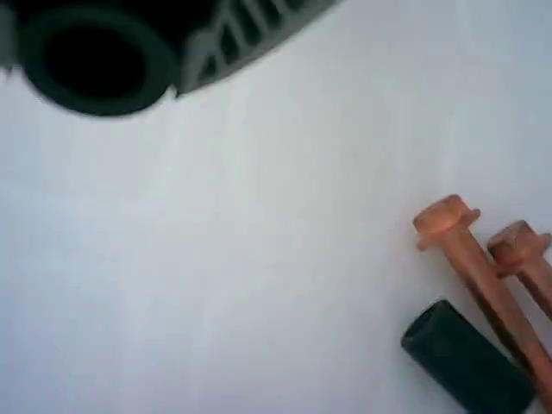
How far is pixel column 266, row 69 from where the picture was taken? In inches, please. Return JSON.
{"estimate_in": 9.2}
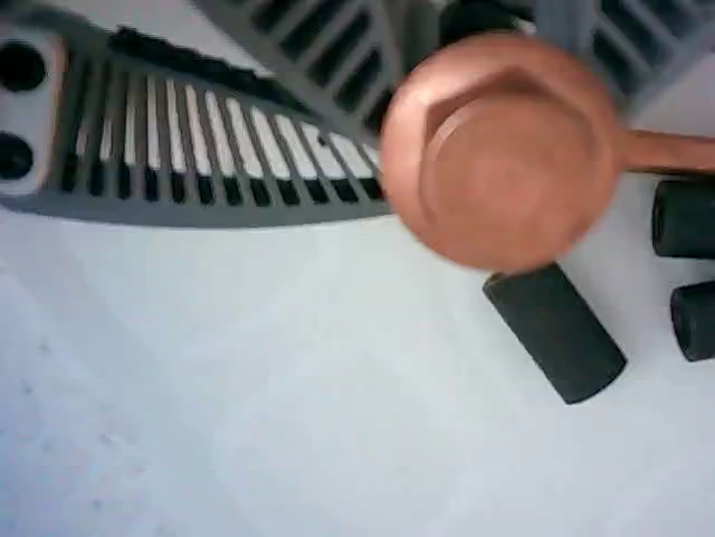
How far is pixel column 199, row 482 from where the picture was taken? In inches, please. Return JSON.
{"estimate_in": 9.5}
